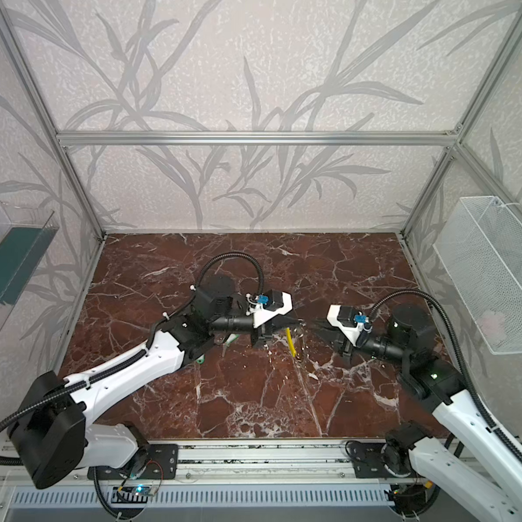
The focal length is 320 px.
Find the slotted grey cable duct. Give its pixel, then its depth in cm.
(18, 499), 71.2 cm
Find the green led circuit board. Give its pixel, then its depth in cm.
(141, 490), 72.1 cm
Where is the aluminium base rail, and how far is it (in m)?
(308, 462), 0.769 m
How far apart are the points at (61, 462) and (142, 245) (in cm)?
84.8
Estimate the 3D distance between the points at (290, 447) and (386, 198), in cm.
88.9
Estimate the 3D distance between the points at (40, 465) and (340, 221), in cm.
114.7
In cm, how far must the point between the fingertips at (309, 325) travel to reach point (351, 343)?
10.2
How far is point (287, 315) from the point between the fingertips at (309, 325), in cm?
12.8
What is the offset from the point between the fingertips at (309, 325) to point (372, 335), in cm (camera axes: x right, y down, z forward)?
10.5, 0.5, -7.6
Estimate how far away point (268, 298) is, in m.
0.576
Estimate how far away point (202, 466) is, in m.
0.754
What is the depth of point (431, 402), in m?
0.531
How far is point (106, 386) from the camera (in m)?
0.456
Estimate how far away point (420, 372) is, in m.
0.551
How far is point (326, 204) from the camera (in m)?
1.198
